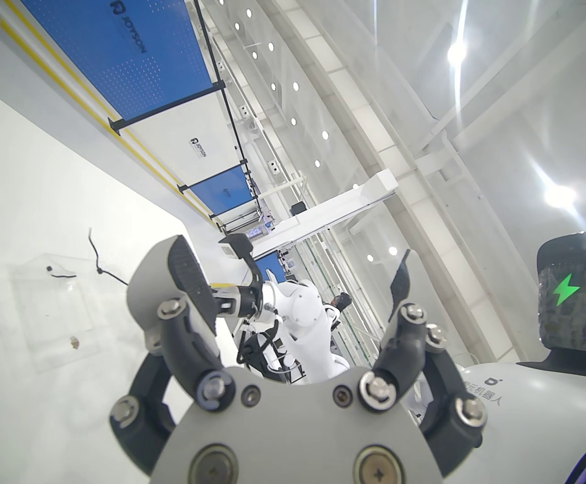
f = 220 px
Q1. Identify the one closer to the camera: the spot at 518,271 or the spot at 149,331.
(A) the spot at 149,331
(B) the spot at 518,271
A1. (A) the spot at 149,331

Q2. The spot at 430,254: more than 2.6 meters from the lens or not?
(A) Yes
(B) No
A2. (A) Yes

Q3. How much distance separates the camera from the spot at 406,123?
(A) 5.31 meters
(B) 8.35 meters
A3. (A) 5.31 meters

Q4. Which has more distance from the camera: the spot at 489,262 or the spot at 165,121?
(A) the spot at 489,262
(B) the spot at 165,121
A4. (A) the spot at 489,262

Q5. Give the depth of the spot at 252,222 relative to the camera.
(A) 1.31 meters
(B) 2.75 meters
(C) 12.12 meters
(D) 5.77 meters
A5. (D) 5.77 meters

